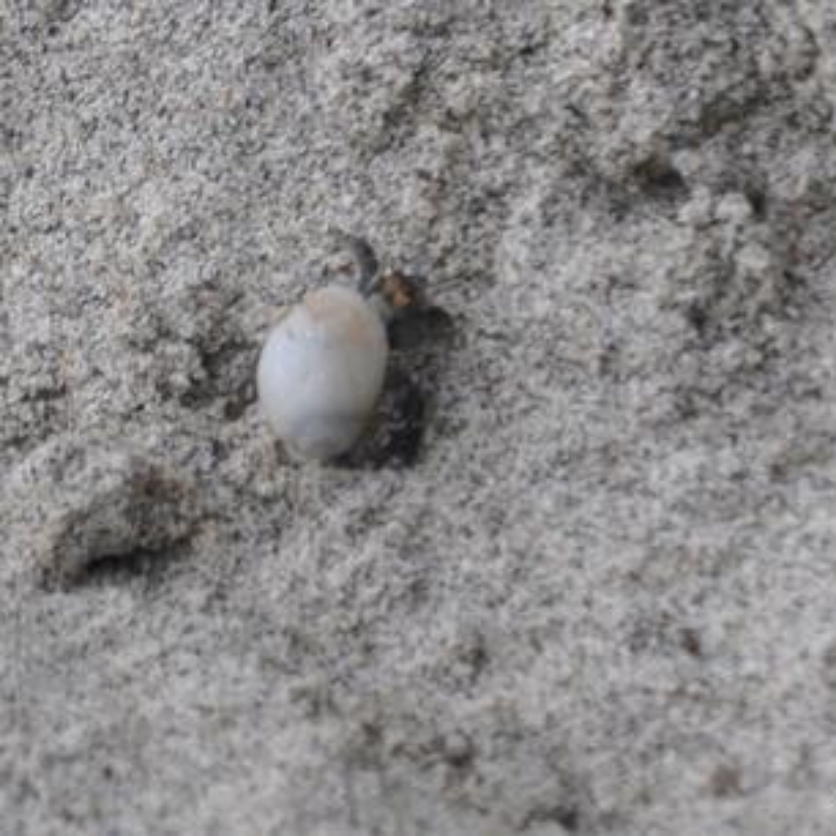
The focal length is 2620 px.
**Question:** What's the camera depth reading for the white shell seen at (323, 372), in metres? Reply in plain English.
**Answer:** About 0.229 m from the camera.

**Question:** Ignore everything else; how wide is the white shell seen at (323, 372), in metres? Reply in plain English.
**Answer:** About 0.011 m across.

